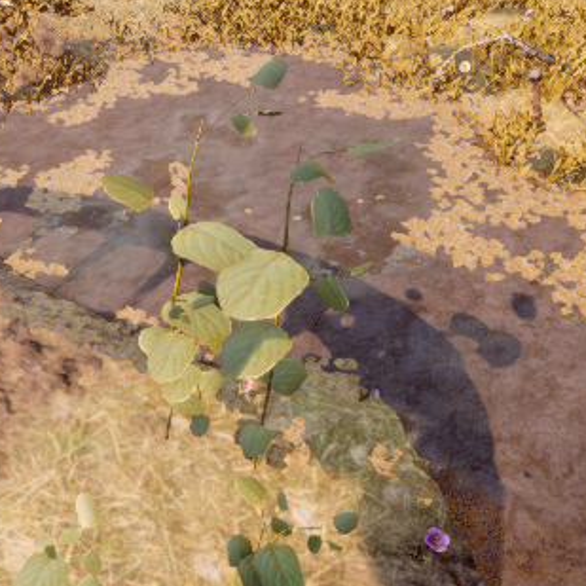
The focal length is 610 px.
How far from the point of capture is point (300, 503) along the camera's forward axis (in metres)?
4.95

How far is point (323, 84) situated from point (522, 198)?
4382 millimetres

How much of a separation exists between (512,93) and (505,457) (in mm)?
7074

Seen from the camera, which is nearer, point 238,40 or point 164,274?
point 164,274

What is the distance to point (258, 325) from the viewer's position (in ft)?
12.9

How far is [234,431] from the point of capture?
539 centimetres

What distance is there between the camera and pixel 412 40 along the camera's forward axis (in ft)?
40.5

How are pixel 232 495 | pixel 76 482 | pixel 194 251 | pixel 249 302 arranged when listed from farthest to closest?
pixel 232 495 → pixel 76 482 → pixel 194 251 → pixel 249 302

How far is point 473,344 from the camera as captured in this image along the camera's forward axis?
682 cm

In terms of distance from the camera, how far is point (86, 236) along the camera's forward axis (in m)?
7.71

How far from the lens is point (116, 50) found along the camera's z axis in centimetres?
1216

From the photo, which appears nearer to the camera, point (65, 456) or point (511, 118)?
point (65, 456)

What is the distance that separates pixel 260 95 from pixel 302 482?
25.9 feet

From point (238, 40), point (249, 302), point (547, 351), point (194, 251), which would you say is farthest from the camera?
point (238, 40)

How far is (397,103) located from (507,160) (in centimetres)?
246

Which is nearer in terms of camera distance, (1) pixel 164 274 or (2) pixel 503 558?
(2) pixel 503 558

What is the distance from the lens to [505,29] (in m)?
11.8

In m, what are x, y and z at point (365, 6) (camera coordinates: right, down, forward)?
(1.32, -5.95, 14.06)

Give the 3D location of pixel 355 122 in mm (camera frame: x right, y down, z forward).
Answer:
(886, -2705, 10573)

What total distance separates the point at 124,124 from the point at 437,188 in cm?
505

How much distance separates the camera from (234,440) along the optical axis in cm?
531

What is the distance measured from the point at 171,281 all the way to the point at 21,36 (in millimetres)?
6924

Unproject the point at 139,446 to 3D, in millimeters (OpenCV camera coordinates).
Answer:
(-1348, 1340, 5010)
